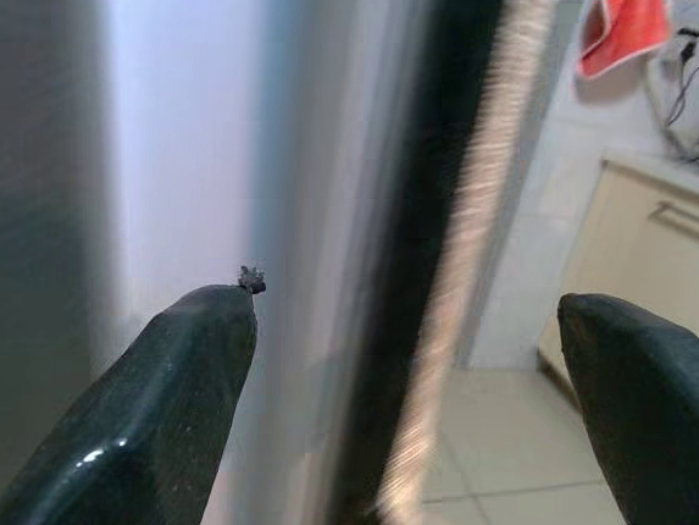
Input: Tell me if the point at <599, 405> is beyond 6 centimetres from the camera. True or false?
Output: True
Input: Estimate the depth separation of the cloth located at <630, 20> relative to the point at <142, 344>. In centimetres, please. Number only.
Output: 84.7
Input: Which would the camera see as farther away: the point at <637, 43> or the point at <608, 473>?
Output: point at <637, 43>
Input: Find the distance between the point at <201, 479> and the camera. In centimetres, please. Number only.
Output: 7.7
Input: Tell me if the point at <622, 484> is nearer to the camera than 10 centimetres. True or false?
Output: True
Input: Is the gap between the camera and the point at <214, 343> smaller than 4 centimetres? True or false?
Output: False
